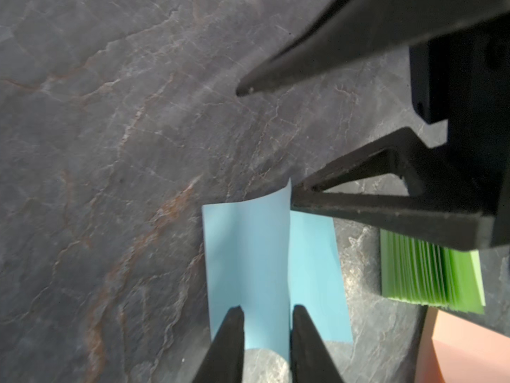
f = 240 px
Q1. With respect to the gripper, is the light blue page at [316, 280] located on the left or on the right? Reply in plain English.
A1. That's right.

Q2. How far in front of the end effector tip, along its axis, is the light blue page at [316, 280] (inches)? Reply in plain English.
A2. Roughly 1.9 inches ahead of the tips.

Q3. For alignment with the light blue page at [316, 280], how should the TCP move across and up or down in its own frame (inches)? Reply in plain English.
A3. You'd move 1.4 inches right and 1.2 inches down.

